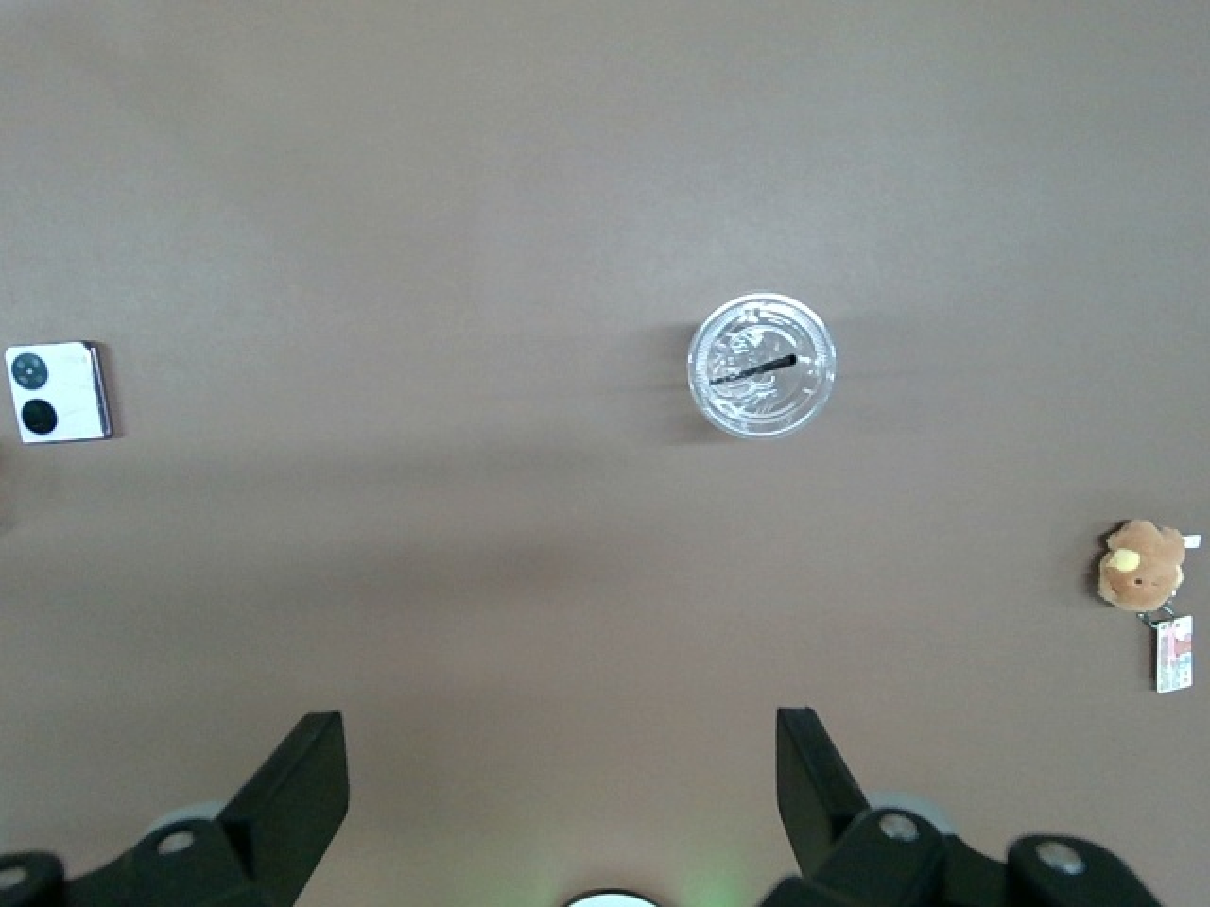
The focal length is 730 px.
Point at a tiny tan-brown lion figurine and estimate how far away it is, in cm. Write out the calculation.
Location: (1140, 567)
Opposite edges: (1130, 608), (1155, 525)
Size in pixels = √((1155 - 1130)² + (608 - 525)²) = 87 px
True size ≈ 7.4 cm
Distance from the camera = focal length · true size / size in pixels = 730 · 7.4 / 87 = 62.1 cm
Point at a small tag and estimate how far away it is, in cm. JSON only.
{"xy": [1175, 633], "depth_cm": 64.9}
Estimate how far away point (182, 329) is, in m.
0.64
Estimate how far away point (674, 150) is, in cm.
59.8
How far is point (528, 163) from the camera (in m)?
0.60
